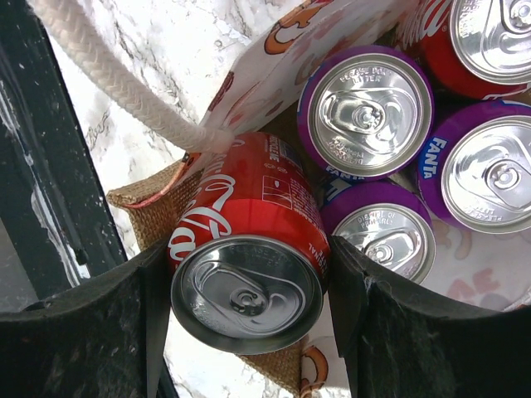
Q: Determine the physical width of the red cola can at [250, 250]. (Unit: centimetres) Format: JSON
A: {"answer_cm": 5.7}
Q: I'd like to know the width of the purple beverage can at [366, 111]. (Unit: centimetres) Format: JSON
A: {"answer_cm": 5.9}
Q: how far away is the purple beverage can at [366, 111] from the red cola can at [250, 250]
(Unit: centimetres) Format: JSON
A: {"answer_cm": 8.4}
